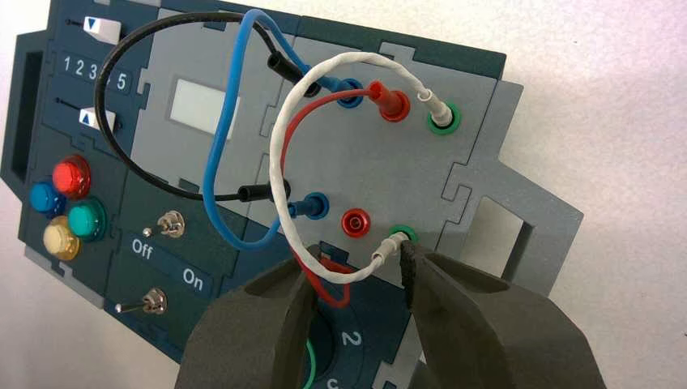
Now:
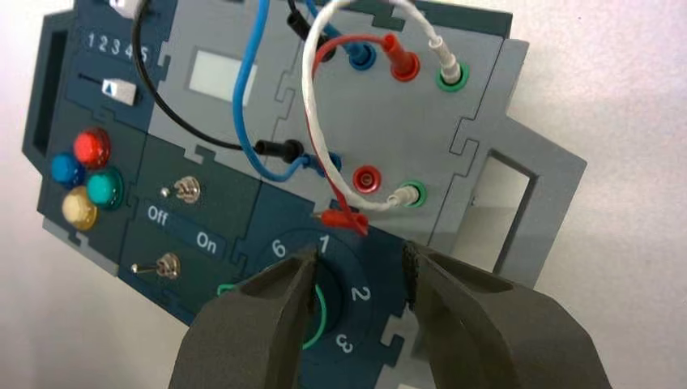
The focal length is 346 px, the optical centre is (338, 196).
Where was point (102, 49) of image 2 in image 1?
[78, 73]
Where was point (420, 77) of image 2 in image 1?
[410, 117]
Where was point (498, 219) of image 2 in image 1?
[492, 248]
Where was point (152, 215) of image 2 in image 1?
[137, 249]
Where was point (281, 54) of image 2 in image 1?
[265, 87]
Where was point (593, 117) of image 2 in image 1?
[589, 146]
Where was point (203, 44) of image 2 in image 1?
[184, 72]
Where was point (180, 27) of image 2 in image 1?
[159, 53]
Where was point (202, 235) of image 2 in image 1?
[188, 271]
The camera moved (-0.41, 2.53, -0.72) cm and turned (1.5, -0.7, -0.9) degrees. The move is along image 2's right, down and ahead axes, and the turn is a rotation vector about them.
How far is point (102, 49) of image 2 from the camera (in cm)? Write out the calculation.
Same point in image 1: (78, 73)
Lens distortion: small
With the camera's turn undone = (78, 73) rotated by (-1.5, 0.7, 0.9) degrees = (89, 80)
Shift in y = 80 - 49 = 31 px
Pixels from centre = 80 - 196 = -116 px
Depth = (focal length * move down - pixels from centre * move ahead) / shift = (346 * 2.53 - (-116) * (-0.72)) / 31 = (875.38 - 83.52) / 31 = 791.86 / 31 = 25.5 cm
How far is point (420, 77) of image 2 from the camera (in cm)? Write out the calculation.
Same point in image 1: (410, 117)
Lens distortion: small
With the camera's turn undone = (410, 117) rotated by (-1.5, 0.7, 0.9) degrees = (415, 127)
Shift in y = 127 - 77 = 50 px
Pixels from centre = 127 - 196 = -69 px
Depth = (focal length * move down - pixels from centre * move ahead) / shift = (346 * 2.53 - (-69) * (-0.72)) / 50 = (875.38 - 49.68) / 50 = 825.7 / 50 = 16.5 cm
